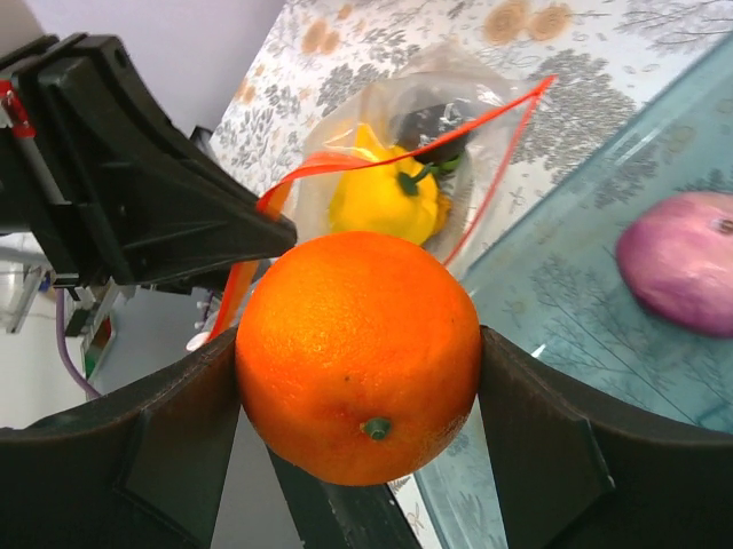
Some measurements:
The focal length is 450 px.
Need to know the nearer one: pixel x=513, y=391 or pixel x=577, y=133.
pixel x=513, y=391
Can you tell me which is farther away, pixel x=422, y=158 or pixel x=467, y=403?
pixel x=422, y=158
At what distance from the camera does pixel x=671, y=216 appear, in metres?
0.211
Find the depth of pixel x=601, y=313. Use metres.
0.282
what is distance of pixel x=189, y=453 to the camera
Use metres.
0.096
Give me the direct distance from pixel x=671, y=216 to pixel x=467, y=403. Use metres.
0.159
